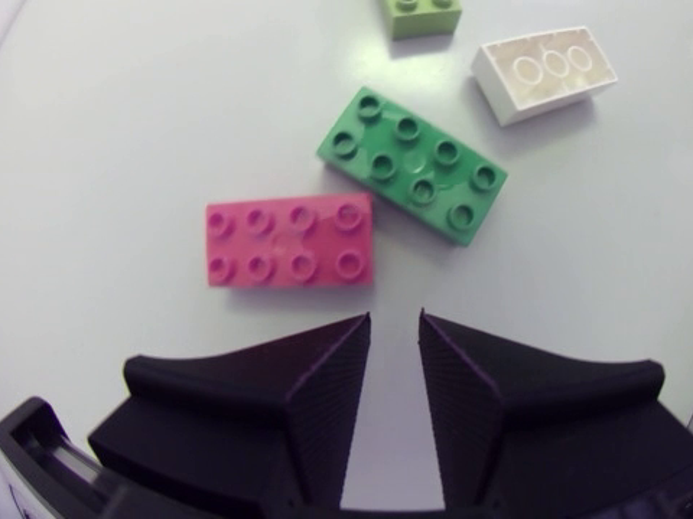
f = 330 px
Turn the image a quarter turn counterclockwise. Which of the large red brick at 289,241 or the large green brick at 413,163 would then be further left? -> The large green brick.
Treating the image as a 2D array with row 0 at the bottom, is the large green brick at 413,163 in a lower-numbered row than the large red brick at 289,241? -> No.
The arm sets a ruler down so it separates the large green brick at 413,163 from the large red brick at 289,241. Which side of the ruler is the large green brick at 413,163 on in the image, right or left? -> Right.
